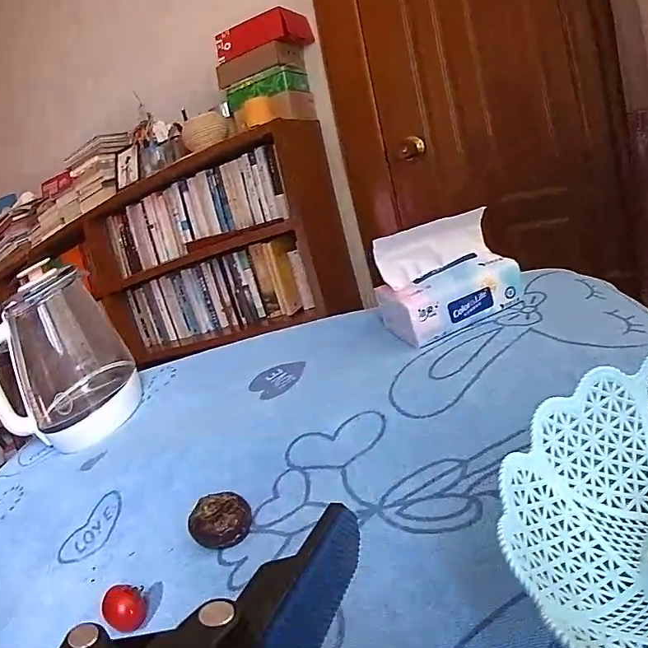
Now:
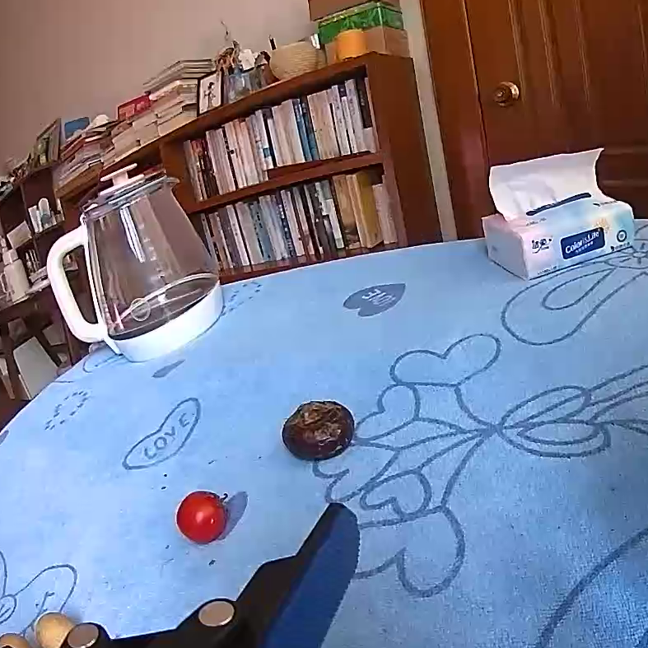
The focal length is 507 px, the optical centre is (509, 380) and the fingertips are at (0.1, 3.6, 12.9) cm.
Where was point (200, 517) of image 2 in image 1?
[122, 608]
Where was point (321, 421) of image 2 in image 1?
[219, 513]
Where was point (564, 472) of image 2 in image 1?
[436, 548]
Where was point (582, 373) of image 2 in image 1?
[460, 444]
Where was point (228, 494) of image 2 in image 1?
[145, 585]
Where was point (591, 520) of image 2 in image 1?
[459, 595]
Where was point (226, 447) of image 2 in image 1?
[143, 539]
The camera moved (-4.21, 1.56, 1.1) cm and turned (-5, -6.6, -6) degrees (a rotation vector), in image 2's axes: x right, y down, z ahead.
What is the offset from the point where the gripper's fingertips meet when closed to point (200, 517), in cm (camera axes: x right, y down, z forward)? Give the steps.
Match in image 1: (122, 608)
Lens distortion: too large to triangulate
Depth by eye ≈ 21.7 cm
Right of the camera ≈ -15.7 cm
Down from the camera ≈ 7.0 cm
From the fingertips = (right, down, depth) - fingertips = (-15.7, 7.0, 21.7) - (0.1, 3.6, 12.9) = (-15.8, 3.4, 8.8) cm
Between the fingers? no
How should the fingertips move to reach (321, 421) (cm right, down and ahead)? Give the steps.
Match in image 1: (219, 513)
Lens distortion: too large to triangulate
Depth by eye ≈ 27.2 cm
Right of the camera ≈ -10.6 cm
Down from the camera ≈ 2.4 cm
From the fingertips = (right, down, depth) - fingertips = (-10.6, 2.4, 27.2) - (0.1, 3.6, 12.9) = (-10.7, -1.2, 14.3) cm
Between the fingers? no
